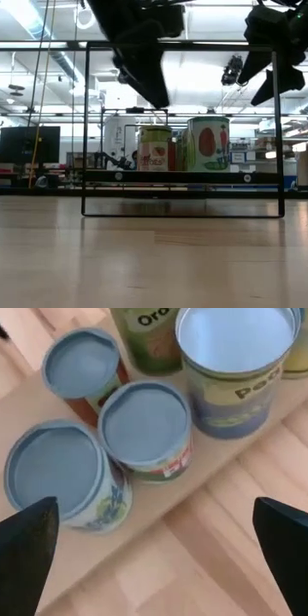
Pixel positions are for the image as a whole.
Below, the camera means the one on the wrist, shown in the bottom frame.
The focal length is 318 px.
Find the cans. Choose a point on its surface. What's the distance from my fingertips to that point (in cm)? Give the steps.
Where the fingertips would meet: at (160, 508), depth ≈ 10.9 cm
Cans: at (144, 433), depth ≈ 22.0 cm
Forward = object depth - fingertip depth = 22.0 - 10.9 = 11.1 cm
Right of the fingertips ≈ 0.0 cm
Down from the fingertips ≈ -3.3 cm
Straight-line distance = √(forward² + right² + down²) = √(11.1² + 0.0² + (-3.3)²) = 11.6 cm
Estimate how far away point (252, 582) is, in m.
0.258
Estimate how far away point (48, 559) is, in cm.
9.6
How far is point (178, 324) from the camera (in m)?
0.188
